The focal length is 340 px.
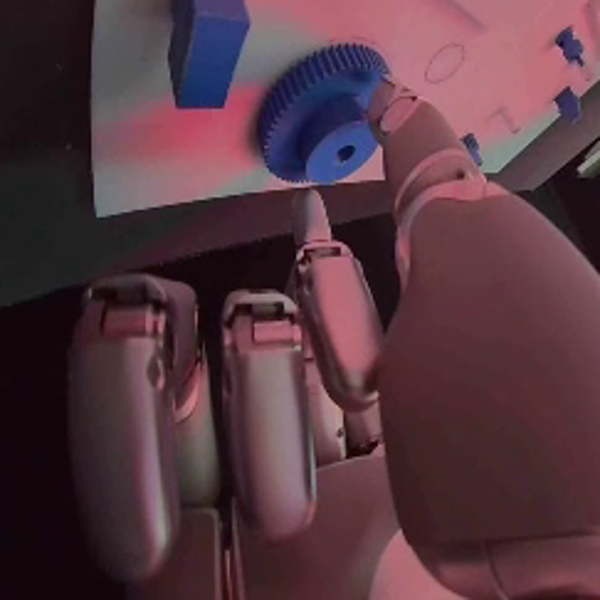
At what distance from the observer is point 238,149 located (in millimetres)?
135

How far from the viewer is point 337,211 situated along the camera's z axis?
9.85 inches

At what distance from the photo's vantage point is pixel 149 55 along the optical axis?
0.279 feet

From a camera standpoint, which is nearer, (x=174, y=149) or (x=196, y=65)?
(x=196, y=65)

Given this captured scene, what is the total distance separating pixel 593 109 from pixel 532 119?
0.19 metres

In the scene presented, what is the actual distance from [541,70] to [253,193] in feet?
0.67

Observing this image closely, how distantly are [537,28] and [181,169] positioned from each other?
0.19 meters

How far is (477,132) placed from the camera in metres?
0.21

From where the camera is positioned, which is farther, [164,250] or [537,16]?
[164,250]

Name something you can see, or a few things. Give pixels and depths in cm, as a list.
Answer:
- gear (324, 117): 11.3 cm
- blue block (206, 25): 5.8 cm

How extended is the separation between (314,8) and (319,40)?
0.01 metres

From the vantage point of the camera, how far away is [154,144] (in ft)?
0.38

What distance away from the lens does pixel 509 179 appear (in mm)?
392

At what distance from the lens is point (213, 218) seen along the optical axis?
7.05 inches

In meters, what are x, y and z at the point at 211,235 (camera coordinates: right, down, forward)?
(-0.053, -0.029, 0.195)

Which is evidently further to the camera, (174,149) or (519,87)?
(519,87)

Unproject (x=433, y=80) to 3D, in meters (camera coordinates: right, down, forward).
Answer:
(0.062, -0.088, 0.140)

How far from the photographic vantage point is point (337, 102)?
0.11 m
